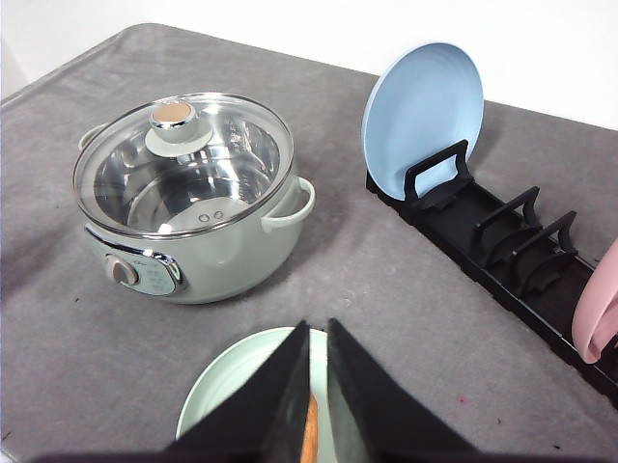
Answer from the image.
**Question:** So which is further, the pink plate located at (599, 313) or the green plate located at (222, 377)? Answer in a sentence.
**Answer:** Between the green plate located at (222, 377) and the pink plate located at (599, 313), the one that lies farther from the camera is the green plate.

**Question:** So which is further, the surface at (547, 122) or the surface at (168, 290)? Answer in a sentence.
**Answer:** Between the surface at (168, 290) and the surface at (547, 122), the one that lies farther from the camera is the surface at (547, 122).

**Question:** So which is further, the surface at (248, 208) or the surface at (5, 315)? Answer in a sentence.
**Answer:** Between the surface at (5, 315) and the surface at (248, 208), the one that lies farther from the camera is the surface at (5, 315).

